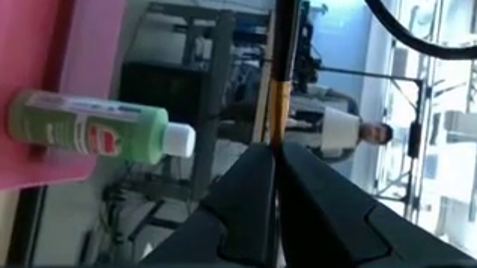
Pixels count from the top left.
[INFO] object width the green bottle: 4.6cm.
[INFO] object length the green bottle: 16.6cm.
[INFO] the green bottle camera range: 41.7cm.
